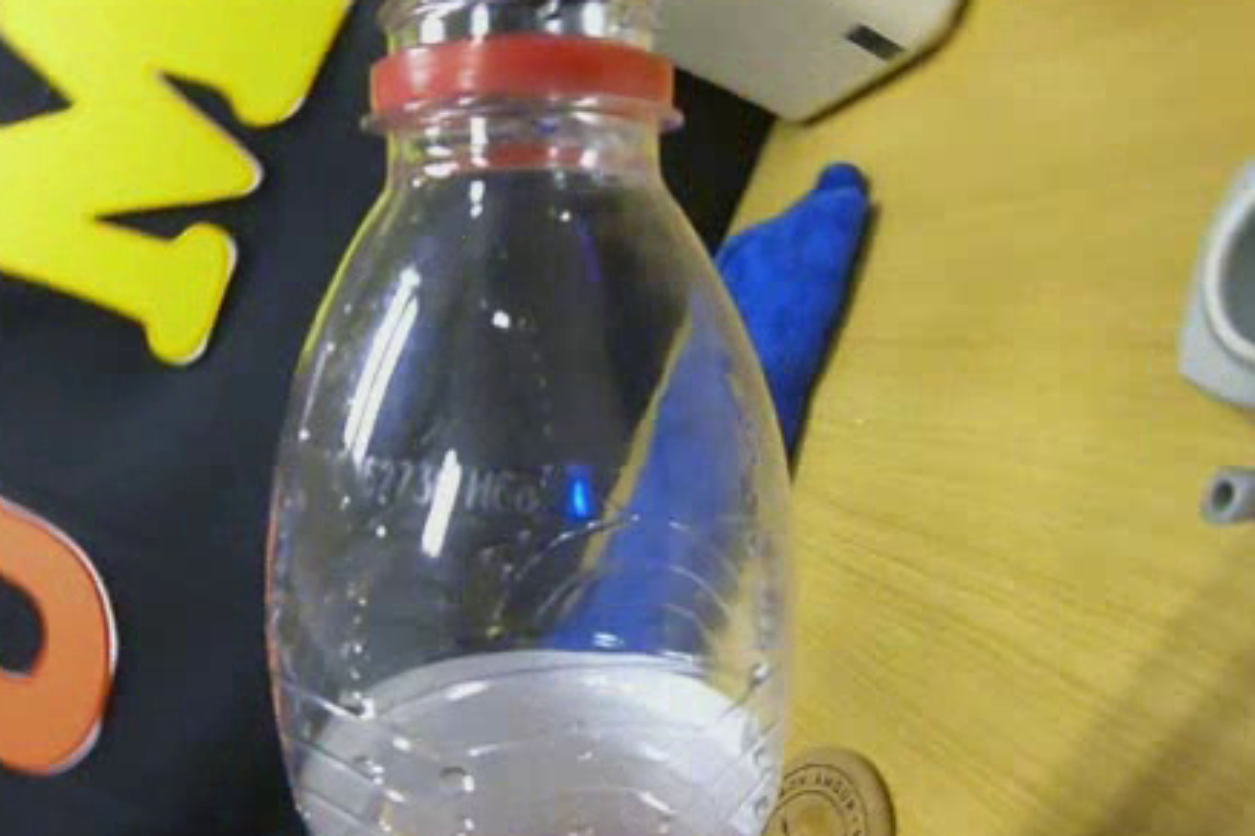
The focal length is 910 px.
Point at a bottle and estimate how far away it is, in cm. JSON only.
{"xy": [521, 553], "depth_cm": 8.3}
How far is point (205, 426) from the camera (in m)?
0.60
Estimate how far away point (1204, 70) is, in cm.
20.9
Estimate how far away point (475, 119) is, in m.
0.09
